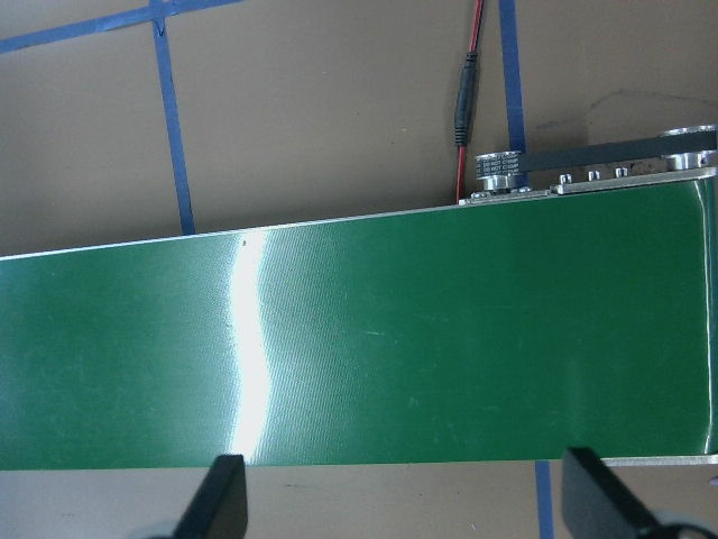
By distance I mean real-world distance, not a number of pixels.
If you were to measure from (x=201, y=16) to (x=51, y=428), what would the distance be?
0.994ft

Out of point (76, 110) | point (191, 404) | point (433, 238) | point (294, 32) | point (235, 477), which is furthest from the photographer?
point (76, 110)

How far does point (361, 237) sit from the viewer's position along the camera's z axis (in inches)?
11.73

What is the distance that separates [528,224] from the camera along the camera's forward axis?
11.01 inches

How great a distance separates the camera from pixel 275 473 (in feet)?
1.327

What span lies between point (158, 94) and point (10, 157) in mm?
138

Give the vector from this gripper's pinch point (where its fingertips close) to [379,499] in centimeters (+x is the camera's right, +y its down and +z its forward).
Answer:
(0.0, 11.6, 23.3)

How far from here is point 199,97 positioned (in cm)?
37.4

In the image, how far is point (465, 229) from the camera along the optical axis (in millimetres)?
286

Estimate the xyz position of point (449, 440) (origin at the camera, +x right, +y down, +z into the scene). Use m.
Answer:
(0.049, 0.102, 0.303)

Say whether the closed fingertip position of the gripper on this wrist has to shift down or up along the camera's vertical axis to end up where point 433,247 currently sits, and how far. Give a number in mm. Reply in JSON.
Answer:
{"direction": "up", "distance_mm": 70}

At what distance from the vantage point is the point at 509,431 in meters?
0.297

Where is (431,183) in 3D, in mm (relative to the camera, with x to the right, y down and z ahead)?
(45, -56, 354)

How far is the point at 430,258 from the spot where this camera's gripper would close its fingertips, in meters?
0.150

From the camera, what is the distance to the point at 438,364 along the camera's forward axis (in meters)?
0.300

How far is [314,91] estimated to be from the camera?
359mm

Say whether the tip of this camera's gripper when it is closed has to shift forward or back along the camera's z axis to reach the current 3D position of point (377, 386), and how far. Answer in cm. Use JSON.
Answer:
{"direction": "forward", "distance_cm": 14.8}

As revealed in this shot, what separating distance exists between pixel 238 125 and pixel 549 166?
0.215 m

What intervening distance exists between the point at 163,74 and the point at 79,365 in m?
0.212

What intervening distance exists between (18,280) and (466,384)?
296mm

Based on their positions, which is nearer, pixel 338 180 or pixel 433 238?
pixel 433 238

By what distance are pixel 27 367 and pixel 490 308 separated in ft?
1.008

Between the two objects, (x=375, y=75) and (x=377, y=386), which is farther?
(x=375, y=75)

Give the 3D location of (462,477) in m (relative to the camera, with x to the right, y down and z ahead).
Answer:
(0.071, 0.155, 0.379)

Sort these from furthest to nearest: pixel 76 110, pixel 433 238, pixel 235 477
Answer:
1. pixel 76 110
2. pixel 433 238
3. pixel 235 477

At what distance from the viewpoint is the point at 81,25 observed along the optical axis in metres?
0.382
